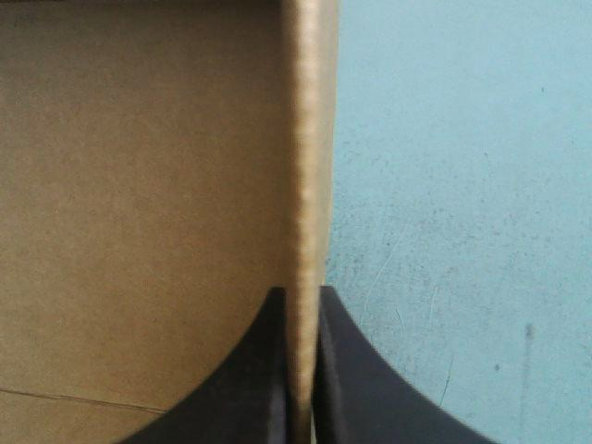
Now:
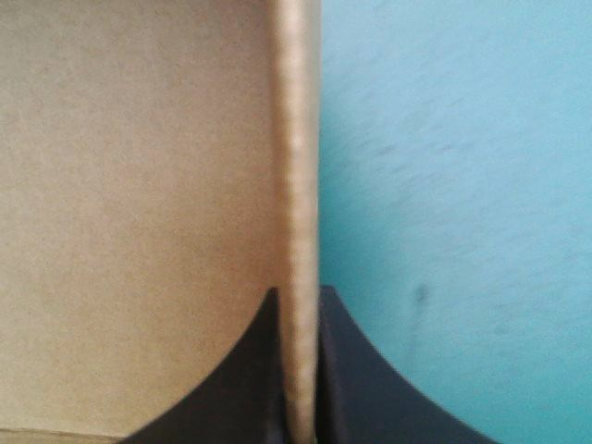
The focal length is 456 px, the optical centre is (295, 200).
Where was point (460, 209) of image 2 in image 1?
[538, 287]
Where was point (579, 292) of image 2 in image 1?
out of view
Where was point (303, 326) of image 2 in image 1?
moved
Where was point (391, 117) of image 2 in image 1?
[494, 222]
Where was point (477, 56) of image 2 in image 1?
[546, 196]
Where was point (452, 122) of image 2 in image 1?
[532, 231]
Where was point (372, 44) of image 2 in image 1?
[484, 179]
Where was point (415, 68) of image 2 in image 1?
[510, 196]
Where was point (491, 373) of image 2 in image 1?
[562, 409]
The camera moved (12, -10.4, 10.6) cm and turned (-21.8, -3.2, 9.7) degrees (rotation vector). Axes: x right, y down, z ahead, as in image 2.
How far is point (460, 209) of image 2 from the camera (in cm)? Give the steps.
Match in image 1: (538, 287)
Lens distortion: small
With the camera's turn undone = (538, 287) rotated by (21.8, 3.2, -9.7) degrees = (573, 65)
Shift in y = 65 - 209 = -144 px
Pixels from centre = 65 - 200 = -135 px
Depth = (focal length * move down - pixels from centre * move ahead) / shift = (456 * (-10.4) - (-135) * 10.6) / (-144) = (-4742.4 - (-1431)) / (-144) = -3311.4 / (-144) = 23.0 cm
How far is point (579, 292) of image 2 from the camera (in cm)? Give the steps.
Match in image 1: out of view, so can't triangulate
Depth by eye ≈ 22.9 cm
